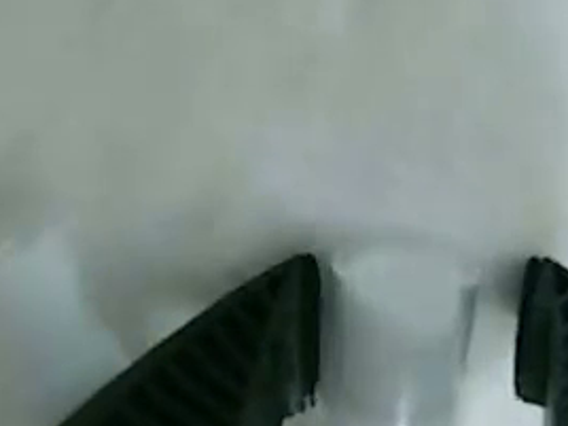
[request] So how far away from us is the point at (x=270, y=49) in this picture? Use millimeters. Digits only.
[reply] 130
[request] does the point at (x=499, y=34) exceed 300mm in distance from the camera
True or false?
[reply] false
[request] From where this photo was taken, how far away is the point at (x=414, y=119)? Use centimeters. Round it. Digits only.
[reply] 13
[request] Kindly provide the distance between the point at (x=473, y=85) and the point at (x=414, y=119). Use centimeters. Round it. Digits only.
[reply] 1
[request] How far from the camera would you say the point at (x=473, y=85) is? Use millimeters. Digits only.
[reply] 132
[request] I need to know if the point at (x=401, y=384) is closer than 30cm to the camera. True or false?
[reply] true
